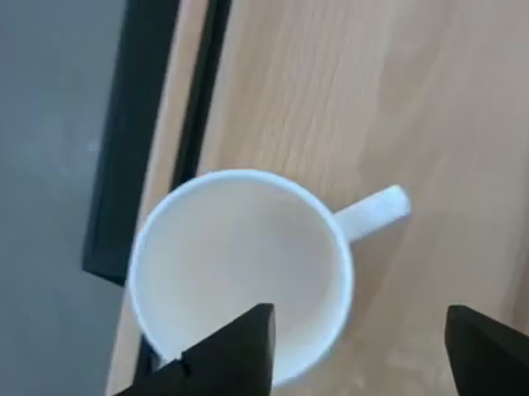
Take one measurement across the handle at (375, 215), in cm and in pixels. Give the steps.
True size ≈ 1.4 cm
Endpoints: (367, 198), (382, 228)
Size in pixels = √((382 − 367)² + (228 − 198)²) = 34 px
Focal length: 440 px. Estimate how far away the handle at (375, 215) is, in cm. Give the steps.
Depth = focal length × true size / size in pixels = 440 × 1.4 / 34 = 18.1 cm
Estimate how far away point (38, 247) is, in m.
1.140
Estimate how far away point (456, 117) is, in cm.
25.5
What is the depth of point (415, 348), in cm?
26.4
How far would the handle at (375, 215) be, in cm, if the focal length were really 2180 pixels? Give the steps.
Depth = focal length × true size / size in pixels = 2180 × 1.4 / 34 = 89.8 cm
